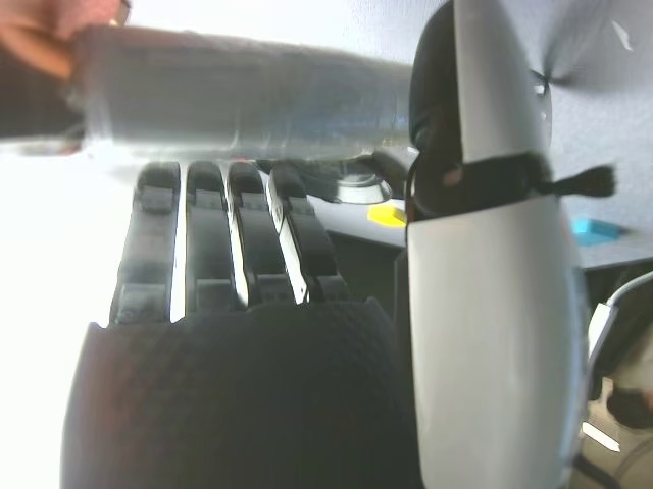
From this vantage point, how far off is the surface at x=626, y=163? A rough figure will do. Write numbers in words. Twenty-two centimetres.
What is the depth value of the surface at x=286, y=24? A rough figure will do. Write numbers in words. Nineteen centimetres.
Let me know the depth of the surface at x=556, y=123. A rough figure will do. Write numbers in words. Twenty-one centimetres.
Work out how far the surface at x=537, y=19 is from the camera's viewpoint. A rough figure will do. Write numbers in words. Fourteen centimetres.
